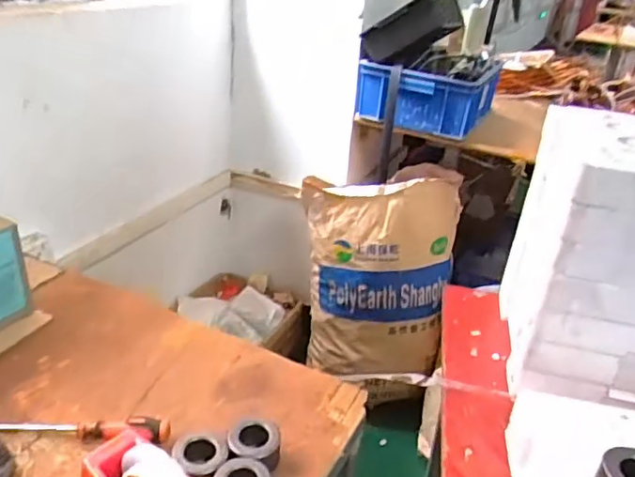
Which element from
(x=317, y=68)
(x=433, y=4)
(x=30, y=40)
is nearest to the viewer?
(x=30, y=40)

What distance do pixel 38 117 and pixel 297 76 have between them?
68.3 cm

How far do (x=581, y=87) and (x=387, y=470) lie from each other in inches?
47.82

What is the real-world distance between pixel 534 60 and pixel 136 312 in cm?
199.7

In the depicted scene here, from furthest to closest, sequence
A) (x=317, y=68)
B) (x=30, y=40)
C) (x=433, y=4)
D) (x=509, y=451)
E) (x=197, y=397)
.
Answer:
(x=317, y=68) → (x=433, y=4) → (x=30, y=40) → (x=197, y=397) → (x=509, y=451)

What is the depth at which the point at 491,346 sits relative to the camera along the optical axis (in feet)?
2.804

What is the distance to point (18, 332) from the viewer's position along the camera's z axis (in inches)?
32.93

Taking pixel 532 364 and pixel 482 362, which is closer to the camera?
pixel 532 364

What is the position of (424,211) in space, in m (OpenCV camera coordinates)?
(0.262, -0.066, 1.430)

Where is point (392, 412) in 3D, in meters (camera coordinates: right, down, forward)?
(0.197, 0.460, 1.538)

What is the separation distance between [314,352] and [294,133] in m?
0.615

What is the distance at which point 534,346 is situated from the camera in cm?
69.4

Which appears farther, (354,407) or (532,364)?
(354,407)

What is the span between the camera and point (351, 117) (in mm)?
1523

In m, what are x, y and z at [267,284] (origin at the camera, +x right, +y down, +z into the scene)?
(-0.157, 0.142, 1.817)

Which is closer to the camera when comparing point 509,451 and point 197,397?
point 509,451

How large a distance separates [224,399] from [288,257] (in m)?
1.039

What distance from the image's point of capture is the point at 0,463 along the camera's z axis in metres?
0.628

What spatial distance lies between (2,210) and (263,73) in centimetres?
78.4

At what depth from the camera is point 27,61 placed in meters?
1.051

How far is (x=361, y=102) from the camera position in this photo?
1491 millimetres

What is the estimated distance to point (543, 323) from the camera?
0.680 m

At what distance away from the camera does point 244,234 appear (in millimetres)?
1797
